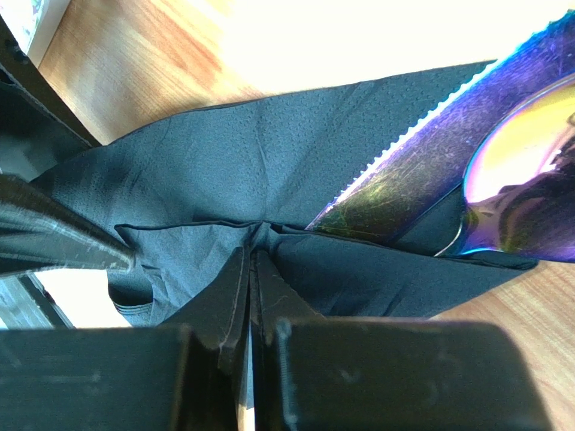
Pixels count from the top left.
[request] If the spoon near <557, 188> and the utensils near <448, 152> traded places, would the spoon near <557, 188> then be on the left or right of the utensils near <448, 152> in the photo?
a: left b: right
[reply] a
[request] Would shoving the utensils near <448, 152> leftward bring it closer to the middle of the picture?
a: no b: yes
[reply] b
[request] Which side edge of the image is the spoon near <557, 188> not close to, right or left?
a: right b: left
[reply] b
